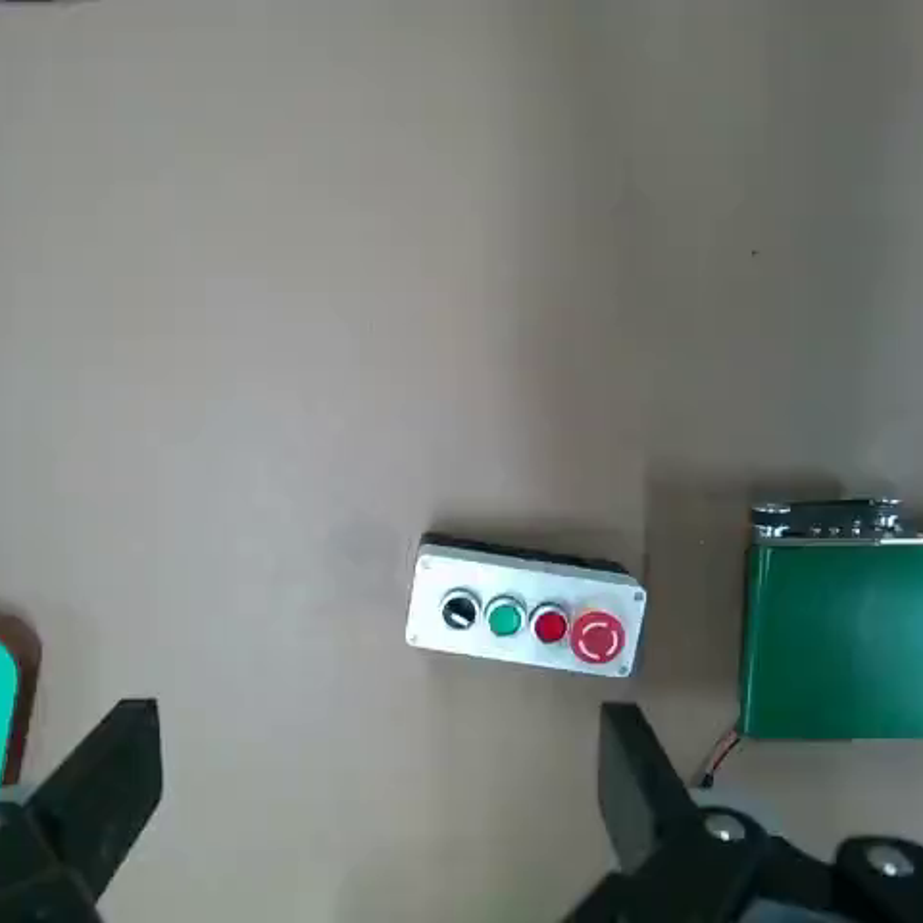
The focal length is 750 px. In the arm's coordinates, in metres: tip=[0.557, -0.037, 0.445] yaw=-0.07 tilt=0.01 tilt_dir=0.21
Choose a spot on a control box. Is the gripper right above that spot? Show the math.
Control box: pixel (523, 616)
Going straight down, the gripper lands at: (418, 466)
Offset right in the image ≈ 0.076 m
Offset up in the image ≈ -0.102 m
Image right, in the arm's axes = (cos(yaw), sin(yaw)) = (cos(-0.07), sin(-0.07)) = (0.998, -0.070)
Image up, in the arm's axes = (-sin(yaw), cos(yaw)) = (0.070, 0.998)
Move = offset right × image right + offset up × image up = 0.076 × (0.998, -0.070) + (-0.102) × (0.070, 0.998) = (0.069, -0.107) m
New position = tip + move = (0.557, -0.037) + (0.069, -0.107) = (0.626, -0.144) m
Distance to move = √(0.069² + (-0.107)²) = 0.127 m
Lined up (within 0.02 m)? 0.127 ≥ 0.02, so no
